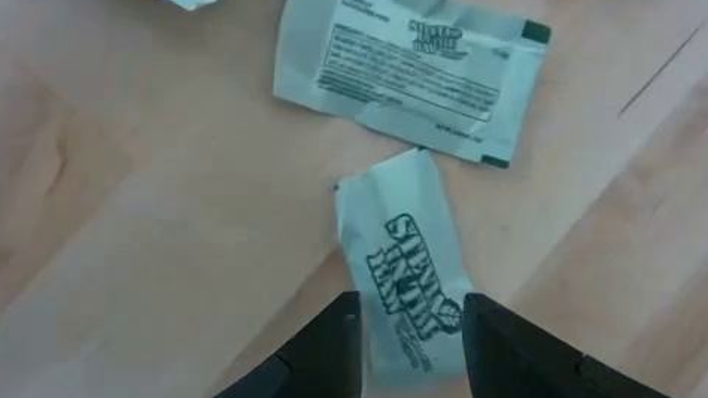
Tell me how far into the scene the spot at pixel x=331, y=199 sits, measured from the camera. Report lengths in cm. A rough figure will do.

Around 11 centimetres.

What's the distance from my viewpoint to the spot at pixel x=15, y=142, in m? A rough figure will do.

Around 0.10 metres.

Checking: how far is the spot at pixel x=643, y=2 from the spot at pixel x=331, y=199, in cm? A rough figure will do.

Around 10 centimetres.

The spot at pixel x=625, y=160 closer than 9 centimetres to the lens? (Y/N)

N.

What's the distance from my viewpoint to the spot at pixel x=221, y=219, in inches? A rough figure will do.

Around 4 inches.

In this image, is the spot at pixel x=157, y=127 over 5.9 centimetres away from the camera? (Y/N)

Y.

